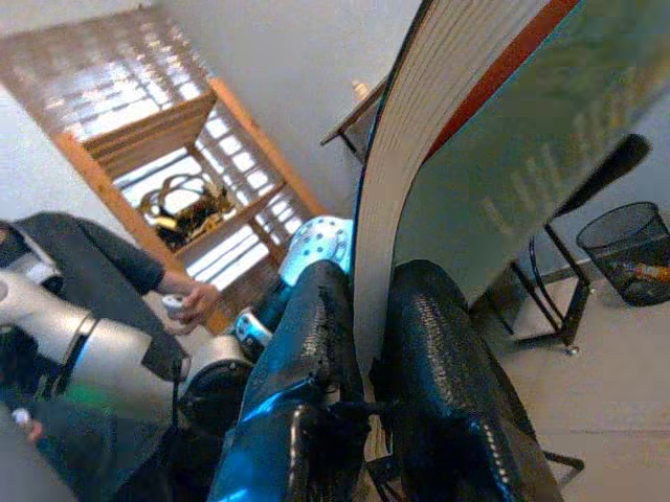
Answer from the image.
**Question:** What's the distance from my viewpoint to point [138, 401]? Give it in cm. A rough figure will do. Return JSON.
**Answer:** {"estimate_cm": 34}

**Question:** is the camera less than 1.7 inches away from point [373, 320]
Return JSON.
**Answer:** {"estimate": false}

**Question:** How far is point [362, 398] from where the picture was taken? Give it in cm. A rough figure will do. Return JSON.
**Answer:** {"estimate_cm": 6}

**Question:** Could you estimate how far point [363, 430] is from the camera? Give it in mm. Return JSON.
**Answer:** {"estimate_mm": 63}

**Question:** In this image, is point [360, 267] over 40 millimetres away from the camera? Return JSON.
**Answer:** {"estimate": true}

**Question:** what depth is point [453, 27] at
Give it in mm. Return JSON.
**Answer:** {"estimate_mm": 64}

